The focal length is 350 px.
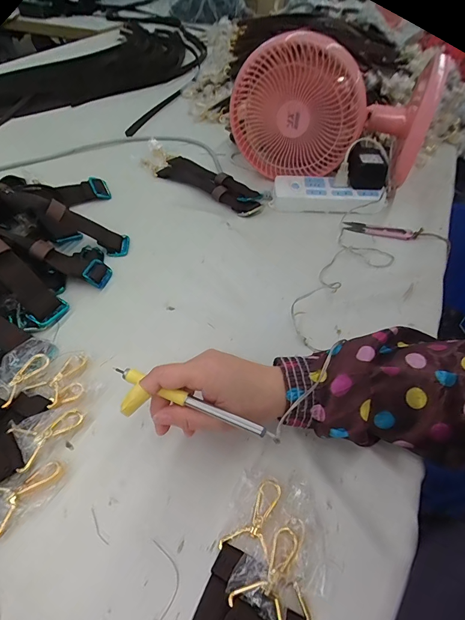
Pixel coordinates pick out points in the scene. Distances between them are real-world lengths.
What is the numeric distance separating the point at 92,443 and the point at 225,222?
0.378 metres

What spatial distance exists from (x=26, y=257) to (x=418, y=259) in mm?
561

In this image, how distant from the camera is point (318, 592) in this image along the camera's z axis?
0.251m

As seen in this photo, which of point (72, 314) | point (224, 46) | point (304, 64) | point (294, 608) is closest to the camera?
point (294, 608)

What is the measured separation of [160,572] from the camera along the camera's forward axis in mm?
263

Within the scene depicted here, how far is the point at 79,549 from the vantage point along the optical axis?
0.271 m

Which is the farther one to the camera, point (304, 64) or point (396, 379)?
point (304, 64)

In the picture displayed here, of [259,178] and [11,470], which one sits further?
[259,178]

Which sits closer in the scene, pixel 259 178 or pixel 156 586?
pixel 156 586

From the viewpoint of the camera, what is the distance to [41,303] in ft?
1.353

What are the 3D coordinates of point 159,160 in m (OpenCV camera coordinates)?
(-0.146, -0.301, 0.698)

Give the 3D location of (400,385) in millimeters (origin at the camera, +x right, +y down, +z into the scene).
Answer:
(144, 65, 298)

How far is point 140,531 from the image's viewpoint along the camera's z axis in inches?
11.05

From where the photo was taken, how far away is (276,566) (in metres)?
0.246

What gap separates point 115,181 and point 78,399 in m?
0.457

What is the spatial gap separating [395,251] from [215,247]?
279 mm

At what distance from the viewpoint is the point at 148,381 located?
0.894ft

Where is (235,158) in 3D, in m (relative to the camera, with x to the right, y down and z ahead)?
(0.007, -0.309, 0.713)

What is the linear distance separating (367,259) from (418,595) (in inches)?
15.09

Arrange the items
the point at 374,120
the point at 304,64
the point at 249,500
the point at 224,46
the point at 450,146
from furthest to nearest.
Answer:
the point at 224,46 > the point at 450,146 > the point at 374,120 > the point at 304,64 > the point at 249,500

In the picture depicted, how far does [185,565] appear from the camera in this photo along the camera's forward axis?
26.5 centimetres

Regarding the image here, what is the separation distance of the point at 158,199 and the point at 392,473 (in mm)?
533

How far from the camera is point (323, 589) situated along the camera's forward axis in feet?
0.828
